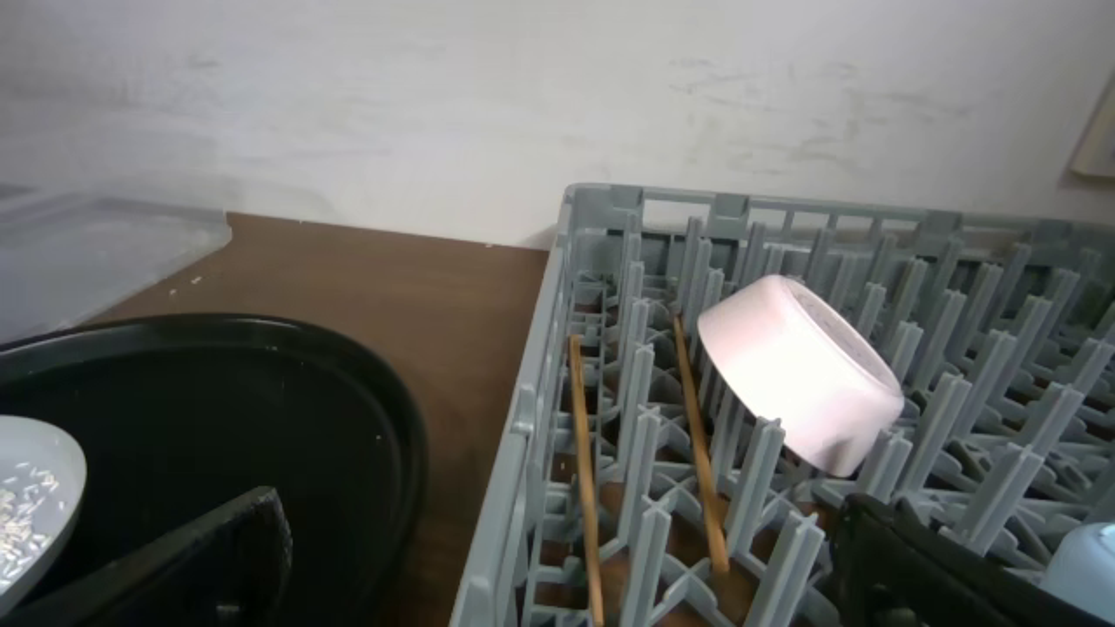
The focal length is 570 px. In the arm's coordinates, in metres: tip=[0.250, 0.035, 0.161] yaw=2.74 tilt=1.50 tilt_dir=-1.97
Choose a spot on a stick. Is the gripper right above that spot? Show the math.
Stick: at (586, 479)
Spot straight below the gripper: below the image
Offset right in the image ~ 0.024 m
Offset up in the image ~ 0.159 m
Image right, in the arm's axes = (cos(yaw), sin(yaw)) = (cos(2.74), sin(2.74)) = (-0.920, 0.391)
Image up, in the arm's axes = (-sin(yaw), cos(yaw)) = (-0.391, -0.920)
Move = offset right * image right + offset up * image up = 0.024 * (-0.920, 0.391) + 0.159 * (-0.391, -0.920) = (-0.084, -0.137) m
Goal = tip + move = (0.250, 0.035) + (-0.084, -0.137) = (0.166, -0.102) m
Length of the move = sqrt((-0.084)**2 + (-0.137)**2) = 0.161 m
Lined up (within 0.02 m)? 0.161 >= 0.02, so no
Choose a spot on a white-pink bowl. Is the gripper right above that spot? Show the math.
White-pink bowl: at (807, 375)
Spot straight below the gripper: below the image
Offset right in the image ~ 0.128 m
Offset up in the image ~ 0.162 m
Image right, in the arm's axes = (cos(yaw), sin(yaw)) = (cos(2.74), sin(2.74)) = (-0.920, 0.391)
Image up, in the arm's axes = (-sin(yaw), cos(yaw)) = (-0.391, -0.920)
Move = offset right * image right + offset up * image up = 0.128 * (-0.920, 0.391) + 0.162 * (-0.391, -0.920) = (-0.181, -0.099) m
Goal = tip + move = (0.250, 0.035) + (-0.181, -0.099) = (0.069, -0.064) m
Length of the move = sqrt((-0.181)**2 + (-0.099)**2) = 0.206 m
Lined up (within 0.02 m)? 0.206 >= 0.02, so no
